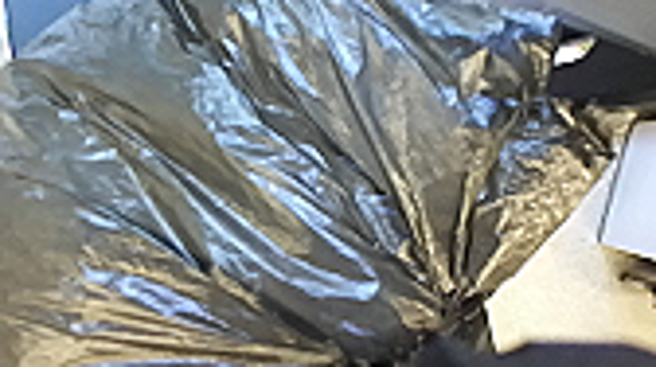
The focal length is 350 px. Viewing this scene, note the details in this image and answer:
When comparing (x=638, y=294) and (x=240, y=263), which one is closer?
(x=240, y=263)

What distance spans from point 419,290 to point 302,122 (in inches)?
2.93

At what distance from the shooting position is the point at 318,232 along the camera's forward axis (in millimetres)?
128

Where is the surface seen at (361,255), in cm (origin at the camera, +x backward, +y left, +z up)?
(-12.6, -1.2, -2.6)

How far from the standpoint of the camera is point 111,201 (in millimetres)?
135

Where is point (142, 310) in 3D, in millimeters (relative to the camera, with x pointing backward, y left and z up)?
(-128, 67, -46)

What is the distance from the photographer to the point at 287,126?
0.437 ft

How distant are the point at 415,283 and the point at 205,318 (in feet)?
0.25

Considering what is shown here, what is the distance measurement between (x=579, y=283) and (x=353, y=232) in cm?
118.0

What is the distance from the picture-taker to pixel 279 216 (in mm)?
129

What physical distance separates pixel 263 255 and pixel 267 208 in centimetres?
1.7

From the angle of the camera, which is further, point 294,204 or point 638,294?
point 638,294

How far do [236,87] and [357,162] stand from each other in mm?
54

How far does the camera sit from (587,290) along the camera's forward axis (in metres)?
1.03

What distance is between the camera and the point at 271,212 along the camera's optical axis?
5.11 inches

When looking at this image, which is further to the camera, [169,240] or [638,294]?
[638,294]

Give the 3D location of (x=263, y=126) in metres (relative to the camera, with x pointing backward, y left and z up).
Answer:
(-0.134, 0.024, 0.021)

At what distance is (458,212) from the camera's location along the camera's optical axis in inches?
5.09

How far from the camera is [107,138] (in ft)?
0.46

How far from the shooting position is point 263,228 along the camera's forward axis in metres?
0.13
